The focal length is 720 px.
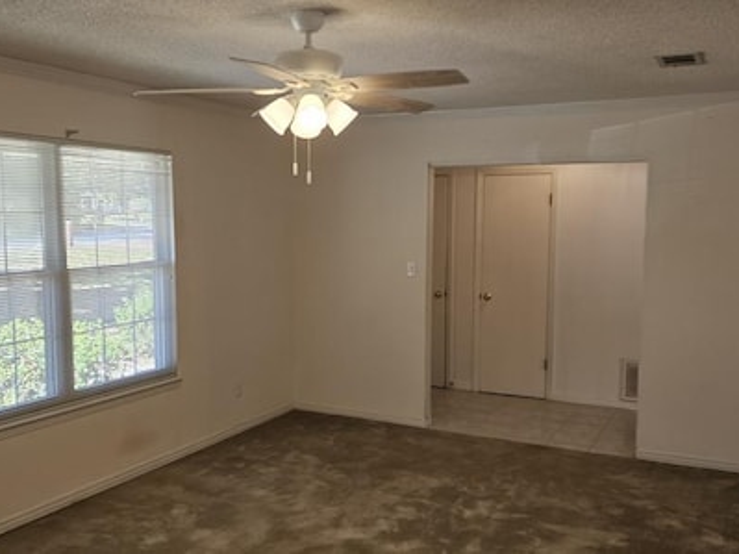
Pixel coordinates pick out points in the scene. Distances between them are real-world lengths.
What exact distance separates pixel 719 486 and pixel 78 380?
3.74m

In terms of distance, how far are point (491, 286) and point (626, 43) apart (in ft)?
11.4

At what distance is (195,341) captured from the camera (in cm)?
478

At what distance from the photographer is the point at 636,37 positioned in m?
3.06

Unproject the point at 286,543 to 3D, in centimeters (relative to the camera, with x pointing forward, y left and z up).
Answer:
(347, 41, -129)

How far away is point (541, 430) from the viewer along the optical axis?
5.38 m

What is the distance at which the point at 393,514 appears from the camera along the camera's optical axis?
3822 millimetres

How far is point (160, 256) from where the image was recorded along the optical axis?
445 cm

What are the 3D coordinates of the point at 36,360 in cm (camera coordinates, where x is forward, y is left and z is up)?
(370, 175, -44)

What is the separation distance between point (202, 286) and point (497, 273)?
2769 millimetres

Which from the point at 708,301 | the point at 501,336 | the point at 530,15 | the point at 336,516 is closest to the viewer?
the point at 530,15

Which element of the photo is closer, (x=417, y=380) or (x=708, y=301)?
(x=708, y=301)

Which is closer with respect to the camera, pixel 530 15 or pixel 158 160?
pixel 530 15

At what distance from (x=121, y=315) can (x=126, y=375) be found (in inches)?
14.4

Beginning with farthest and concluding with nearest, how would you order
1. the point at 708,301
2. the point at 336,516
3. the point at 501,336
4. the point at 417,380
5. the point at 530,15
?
the point at 501,336 > the point at 417,380 > the point at 708,301 > the point at 336,516 > the point at 530,15

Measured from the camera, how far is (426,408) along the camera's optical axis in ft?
18.1

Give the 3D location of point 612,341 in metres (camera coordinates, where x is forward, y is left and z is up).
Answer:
(6.05, -2.00, -0.54)

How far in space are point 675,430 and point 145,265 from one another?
3502 millimetres

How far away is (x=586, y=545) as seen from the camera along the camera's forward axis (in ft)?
11.5

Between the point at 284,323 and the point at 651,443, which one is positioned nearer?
the point at 651,443

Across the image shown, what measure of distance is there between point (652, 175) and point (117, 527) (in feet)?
12.4

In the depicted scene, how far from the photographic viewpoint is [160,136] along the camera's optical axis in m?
4.36

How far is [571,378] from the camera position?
623 cm
